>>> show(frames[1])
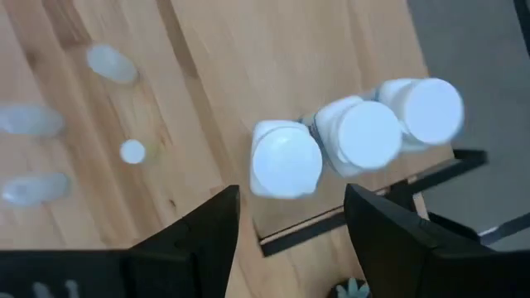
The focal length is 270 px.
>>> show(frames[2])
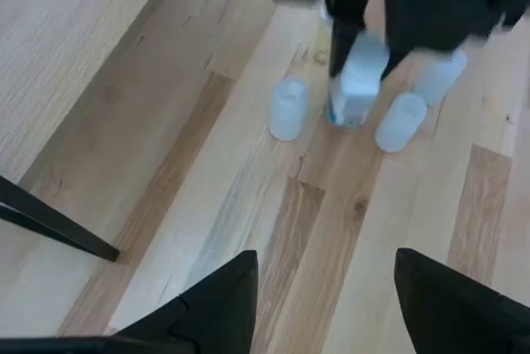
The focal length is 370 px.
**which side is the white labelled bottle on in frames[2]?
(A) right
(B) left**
(A) right

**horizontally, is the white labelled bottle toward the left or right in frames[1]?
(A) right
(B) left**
(B) left

